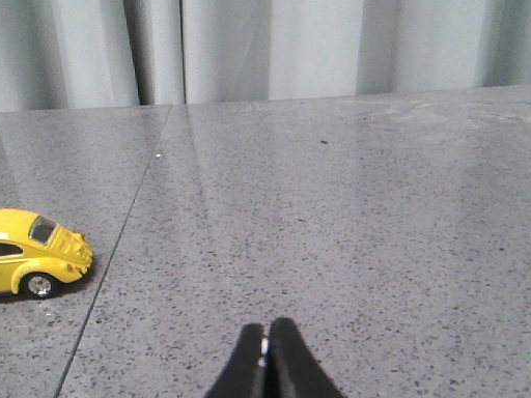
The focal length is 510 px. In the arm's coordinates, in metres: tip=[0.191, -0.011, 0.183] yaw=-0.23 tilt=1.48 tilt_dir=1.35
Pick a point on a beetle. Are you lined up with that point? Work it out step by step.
Beetle: at (6, 255)
Going straight down, the gripper lands: below the image
Offset right in the image ≈ -0.144 m
Offset up in the image ≈ 0.144 m
Image right, in the arm's axes = (cos(yaw), sin(yaw)) = (cos(-0.23), sin(-0.23)) = (0.974, -0.228)
Image up, in the arm's axes = (-sin(yaw), cos(yaw)) = (0.228, 0.974)
Move = offset right × image right + offset up × image up = -0.144 × (0.974, -0.228) + 0.144 × (0.228, 0.974) = (-0.107, 0.173) m
Target = tip + move = (0.191, -0.011) + (-0.107, 0.173) = (0.084, 0.162) m
Length of the move = √((-0.107)² + 0.173²) = 0.203 m
Lined up (within 0.02 m)? 0.203 ≥ 0.02, so no
